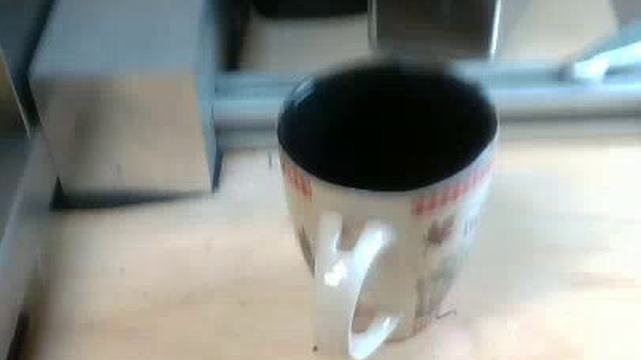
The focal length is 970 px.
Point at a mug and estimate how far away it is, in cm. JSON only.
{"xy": [387, 206], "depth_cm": 33.8}
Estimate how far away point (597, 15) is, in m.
0.570
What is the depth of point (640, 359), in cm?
39.8
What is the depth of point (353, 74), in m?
0.386
